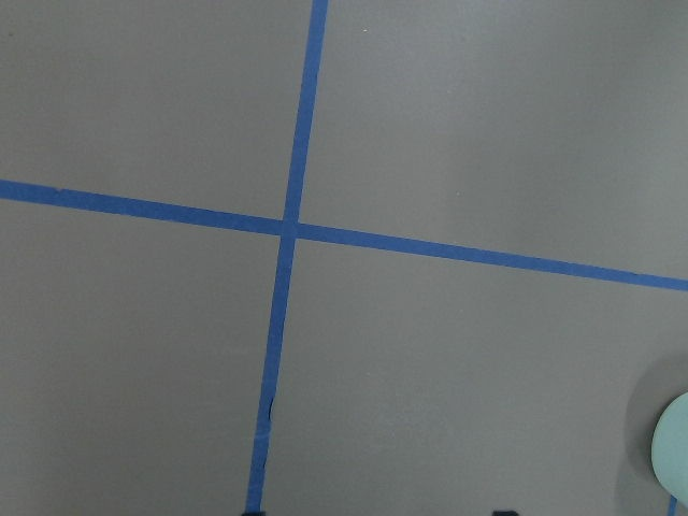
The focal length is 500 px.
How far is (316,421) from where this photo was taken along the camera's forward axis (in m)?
0.339

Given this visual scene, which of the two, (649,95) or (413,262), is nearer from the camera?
(413,262)

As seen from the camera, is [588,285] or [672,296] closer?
[588,285]

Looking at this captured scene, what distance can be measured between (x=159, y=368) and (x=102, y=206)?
10.1 cm

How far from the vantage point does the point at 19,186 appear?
0.891 feet

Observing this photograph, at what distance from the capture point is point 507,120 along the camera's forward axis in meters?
0.370

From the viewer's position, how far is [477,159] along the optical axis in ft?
1.195

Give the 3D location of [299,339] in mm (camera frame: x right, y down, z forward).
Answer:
(-30, 52, 331)

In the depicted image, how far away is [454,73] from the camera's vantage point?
35.2cm

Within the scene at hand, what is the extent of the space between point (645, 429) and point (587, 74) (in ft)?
1.022

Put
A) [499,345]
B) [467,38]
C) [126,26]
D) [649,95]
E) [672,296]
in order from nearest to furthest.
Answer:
[126,26]
[467,38]
[499,345]
[649,95]
[672,296]

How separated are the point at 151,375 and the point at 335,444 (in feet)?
0.435

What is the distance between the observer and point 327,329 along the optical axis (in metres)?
0.337

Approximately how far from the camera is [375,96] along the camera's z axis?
0.334m

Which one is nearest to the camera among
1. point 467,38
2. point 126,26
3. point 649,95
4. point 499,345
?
point 126,26

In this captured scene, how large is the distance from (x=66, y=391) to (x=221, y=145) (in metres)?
0.170

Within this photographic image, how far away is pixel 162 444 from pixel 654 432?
416mm

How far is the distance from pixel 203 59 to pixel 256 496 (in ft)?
0.914

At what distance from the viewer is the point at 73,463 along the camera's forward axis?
0.292 metres

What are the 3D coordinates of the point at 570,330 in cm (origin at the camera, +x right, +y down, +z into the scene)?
(18.4, 5.7, 40.6)

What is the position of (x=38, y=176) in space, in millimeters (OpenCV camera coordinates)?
(-168, -46, 274)

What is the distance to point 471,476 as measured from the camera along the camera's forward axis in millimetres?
385

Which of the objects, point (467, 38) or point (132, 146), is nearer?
point (132, 146)
